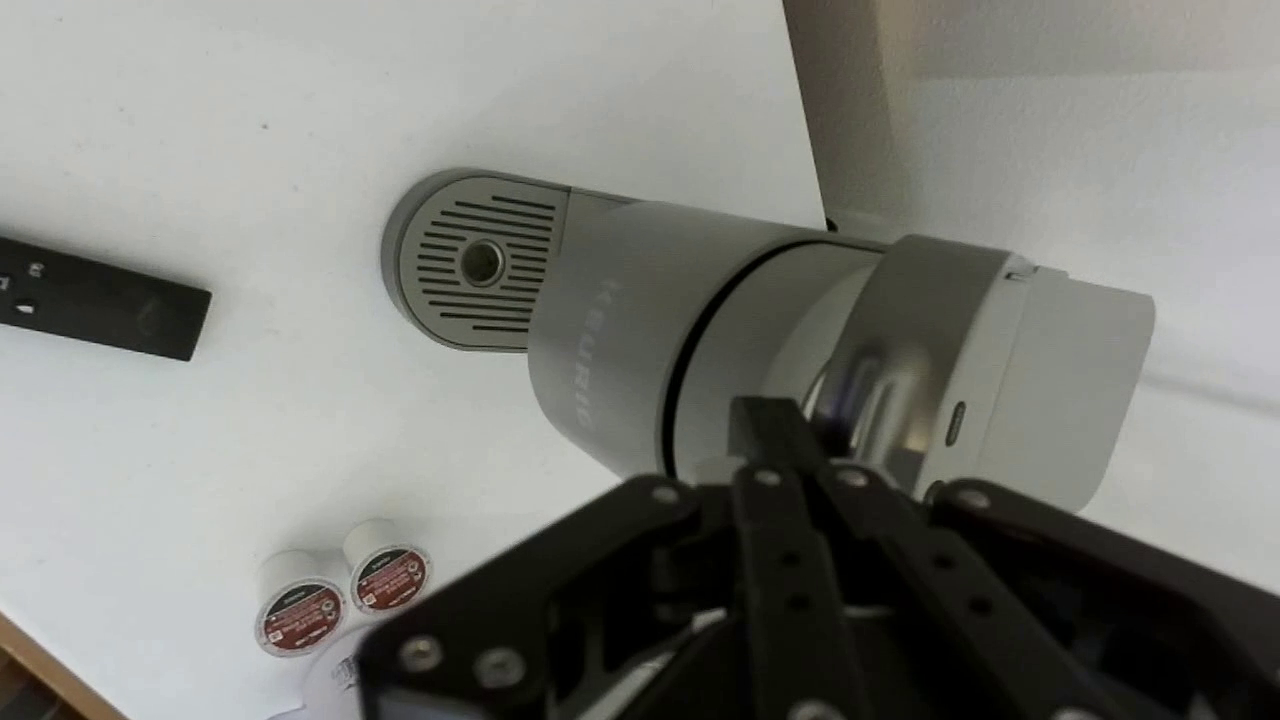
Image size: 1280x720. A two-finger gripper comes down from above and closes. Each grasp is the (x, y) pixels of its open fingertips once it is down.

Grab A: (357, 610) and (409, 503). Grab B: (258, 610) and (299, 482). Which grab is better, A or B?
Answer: A

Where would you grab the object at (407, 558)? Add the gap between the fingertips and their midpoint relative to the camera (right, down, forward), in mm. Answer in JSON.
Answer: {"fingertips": [[238, 648], [328, 528]], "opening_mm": 85, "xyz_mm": [-212, 133, 437]}

